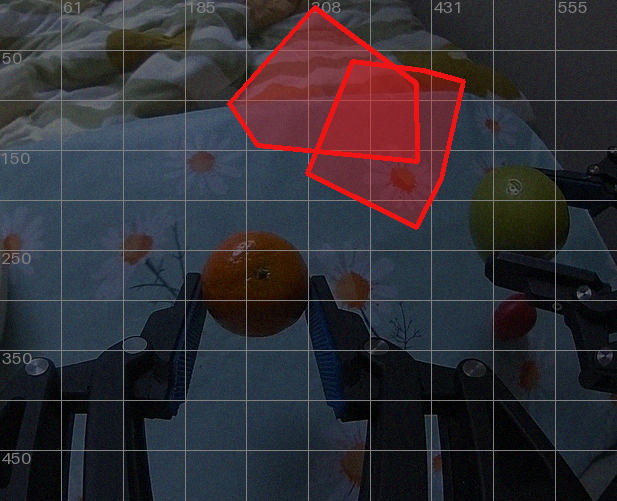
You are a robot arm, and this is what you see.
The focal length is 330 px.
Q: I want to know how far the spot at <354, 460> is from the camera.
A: around 15.7 centimetres
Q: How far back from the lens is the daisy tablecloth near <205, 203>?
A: around 20.2 centimetres
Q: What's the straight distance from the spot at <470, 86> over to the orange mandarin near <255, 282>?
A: around 52.4 centimetres
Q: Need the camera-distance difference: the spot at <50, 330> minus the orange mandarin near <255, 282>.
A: around 5.0 centimetres
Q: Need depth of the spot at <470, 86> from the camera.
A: around 45.0 centimetres
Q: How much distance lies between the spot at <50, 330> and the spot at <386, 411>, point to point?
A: around 18.6 centimetres
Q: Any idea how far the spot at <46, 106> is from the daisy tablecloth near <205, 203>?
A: around 48.0 centimetres
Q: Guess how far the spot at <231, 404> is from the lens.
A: around 15.9 centimetres
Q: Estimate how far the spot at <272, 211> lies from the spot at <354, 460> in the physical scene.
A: around 15.8 centimetres
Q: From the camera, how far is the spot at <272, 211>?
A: around 20.9 centimetres
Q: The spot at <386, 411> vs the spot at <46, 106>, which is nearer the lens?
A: the spot at <386, 411>
